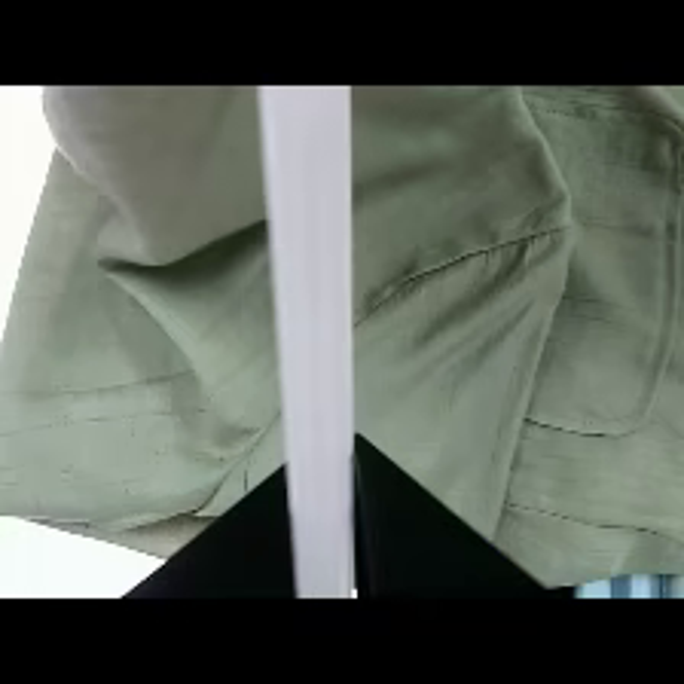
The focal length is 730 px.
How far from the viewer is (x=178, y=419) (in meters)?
0.270

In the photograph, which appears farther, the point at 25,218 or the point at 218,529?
the point at 25,218

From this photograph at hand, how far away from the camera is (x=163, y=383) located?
0.274m

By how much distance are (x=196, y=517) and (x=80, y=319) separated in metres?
0.087

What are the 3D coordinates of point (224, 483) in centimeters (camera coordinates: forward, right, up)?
(26.4, -3.4, -4.7)

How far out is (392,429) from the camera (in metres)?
0.278

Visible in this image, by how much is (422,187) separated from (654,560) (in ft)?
0.556

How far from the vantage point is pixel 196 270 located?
0.278m

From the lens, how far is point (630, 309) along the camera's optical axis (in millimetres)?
299

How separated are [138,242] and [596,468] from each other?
19.4cm

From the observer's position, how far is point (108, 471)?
26.6cm

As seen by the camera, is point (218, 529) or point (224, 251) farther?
point (224, 251)

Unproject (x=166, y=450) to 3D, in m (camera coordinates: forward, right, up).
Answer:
(0.267, -0.056, -0.035)

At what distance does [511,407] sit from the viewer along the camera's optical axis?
0.277 m

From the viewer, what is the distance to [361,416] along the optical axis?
0.921 feet

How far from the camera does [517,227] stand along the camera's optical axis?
0.967 feet

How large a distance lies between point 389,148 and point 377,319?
6.8cm

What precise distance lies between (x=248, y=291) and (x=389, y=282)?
0.187ft

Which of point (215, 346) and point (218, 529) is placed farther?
point (215, 346)

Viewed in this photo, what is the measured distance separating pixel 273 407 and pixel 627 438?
140 mm

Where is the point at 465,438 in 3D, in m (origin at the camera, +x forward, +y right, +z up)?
(0.273, 0.054, -0.032)
